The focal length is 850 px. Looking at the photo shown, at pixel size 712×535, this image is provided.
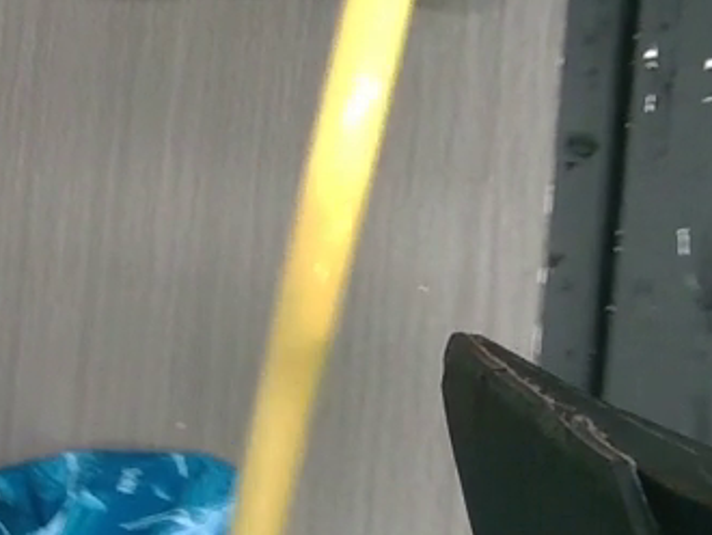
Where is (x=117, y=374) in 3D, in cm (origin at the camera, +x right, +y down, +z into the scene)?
(-12.7, 5.7, 44.2)

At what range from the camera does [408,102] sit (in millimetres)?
445

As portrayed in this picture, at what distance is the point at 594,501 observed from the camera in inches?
3.79

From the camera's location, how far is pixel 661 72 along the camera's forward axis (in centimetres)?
44.4

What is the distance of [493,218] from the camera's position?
44.2cm

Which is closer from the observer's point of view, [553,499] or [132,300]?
[553,499]

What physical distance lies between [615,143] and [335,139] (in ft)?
1.11

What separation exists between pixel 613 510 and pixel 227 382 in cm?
36.2

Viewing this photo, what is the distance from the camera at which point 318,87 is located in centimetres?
44.6

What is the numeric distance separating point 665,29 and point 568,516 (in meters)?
0.39

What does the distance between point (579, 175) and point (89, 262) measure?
0.26 meters

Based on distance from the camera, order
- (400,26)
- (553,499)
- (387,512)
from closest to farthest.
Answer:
(553,499)
(400,26)
(387,512)

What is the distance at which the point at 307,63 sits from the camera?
1.468 ft

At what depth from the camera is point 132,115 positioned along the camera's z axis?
0.45 metres

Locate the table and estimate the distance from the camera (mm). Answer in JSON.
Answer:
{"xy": [126, 87], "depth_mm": 449}

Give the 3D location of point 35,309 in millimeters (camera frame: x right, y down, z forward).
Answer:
(-175, 23, 444)

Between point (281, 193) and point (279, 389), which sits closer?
point (279, 389)

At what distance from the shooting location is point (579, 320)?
45.2 cm
